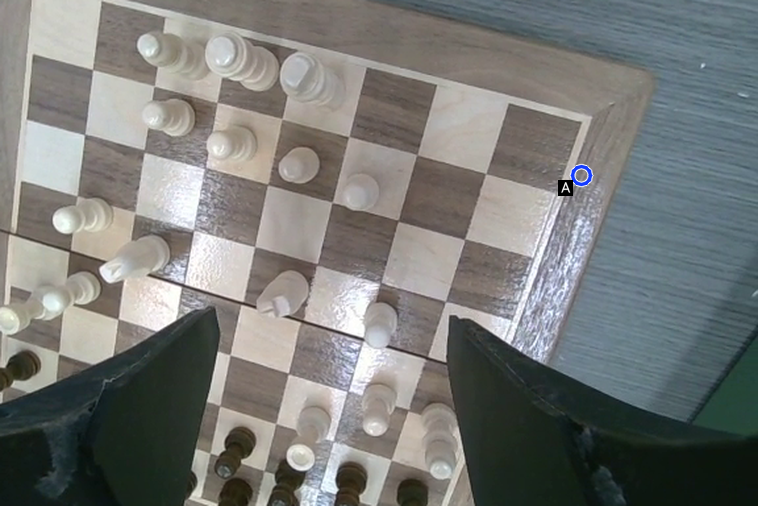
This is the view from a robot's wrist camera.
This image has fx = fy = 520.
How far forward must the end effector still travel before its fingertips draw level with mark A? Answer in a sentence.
In the pointing direction, the distance still to close between the jaws and mark A is 3 inches.
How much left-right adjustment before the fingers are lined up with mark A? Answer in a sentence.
The left/right gap between the gripper fingers and mark A measures 4 inches right.
